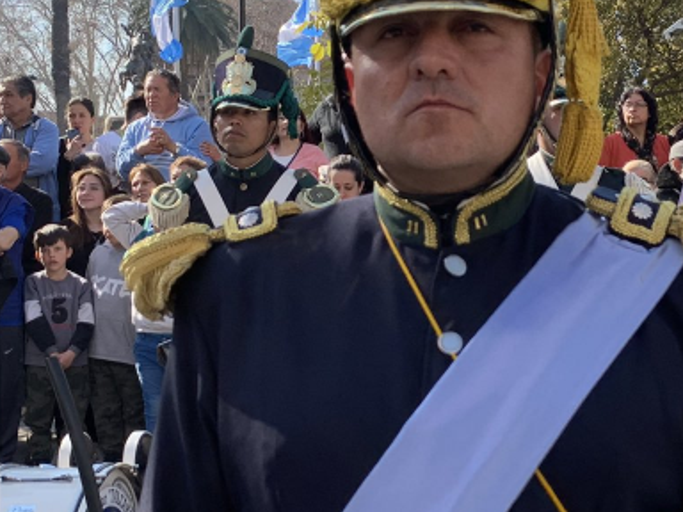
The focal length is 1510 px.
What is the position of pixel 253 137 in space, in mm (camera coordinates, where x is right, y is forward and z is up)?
(-415, 7250, 563)

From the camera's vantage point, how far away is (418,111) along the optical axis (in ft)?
6.40

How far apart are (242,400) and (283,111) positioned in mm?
5590

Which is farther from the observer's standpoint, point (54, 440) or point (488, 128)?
point (54, 440)

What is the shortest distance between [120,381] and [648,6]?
2452 centimetres

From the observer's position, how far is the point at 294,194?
6886 mm

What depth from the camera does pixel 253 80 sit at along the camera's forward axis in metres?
7.23

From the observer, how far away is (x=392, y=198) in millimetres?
2111

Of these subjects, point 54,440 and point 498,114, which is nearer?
point 498,114

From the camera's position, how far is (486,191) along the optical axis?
2.07 m

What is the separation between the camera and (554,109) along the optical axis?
6840mm

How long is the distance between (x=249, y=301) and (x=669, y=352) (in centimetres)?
58

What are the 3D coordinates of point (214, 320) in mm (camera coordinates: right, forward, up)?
(-175, 2106, -90)

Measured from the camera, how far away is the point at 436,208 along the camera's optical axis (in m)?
2.09

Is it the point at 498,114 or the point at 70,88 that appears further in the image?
the point at 70,88

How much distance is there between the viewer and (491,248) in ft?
6.80

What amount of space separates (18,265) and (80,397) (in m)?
1.49

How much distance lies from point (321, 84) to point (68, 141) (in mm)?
5537

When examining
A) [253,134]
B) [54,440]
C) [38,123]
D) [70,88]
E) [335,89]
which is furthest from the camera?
[70,88]

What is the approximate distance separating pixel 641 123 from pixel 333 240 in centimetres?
918

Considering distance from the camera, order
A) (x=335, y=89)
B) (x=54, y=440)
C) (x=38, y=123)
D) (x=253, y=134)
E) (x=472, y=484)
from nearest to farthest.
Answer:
(x=472, y=484) < (x=335, y=89) < (x=253, y=134) < (x=54, y=440) < (x=38, y=123)

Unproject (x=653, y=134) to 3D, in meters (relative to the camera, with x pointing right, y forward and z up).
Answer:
(2.54, 12.12, 0.99)

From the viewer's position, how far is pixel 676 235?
79.9 inches
